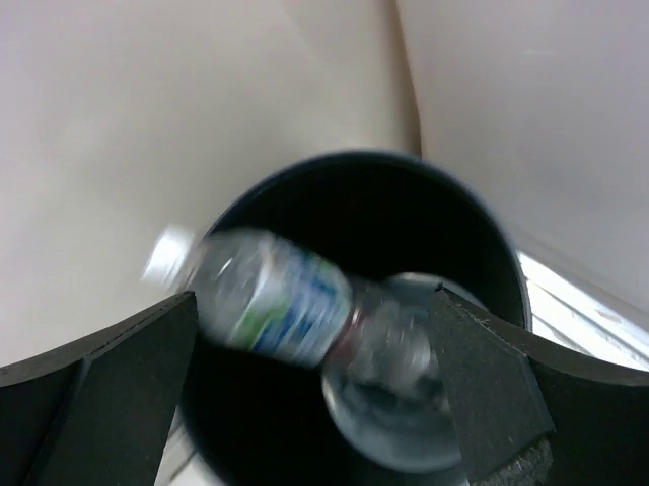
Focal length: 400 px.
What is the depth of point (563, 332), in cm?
41.5
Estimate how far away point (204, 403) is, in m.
0.250
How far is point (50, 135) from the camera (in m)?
0.249
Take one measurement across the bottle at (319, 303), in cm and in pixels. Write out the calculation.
Physical size ≈ 7.5 cm
Endpoints: (302, 365), (331, 263)
Size in pixels = √((331 - 302)² + (365 - 263)²) = 106 px
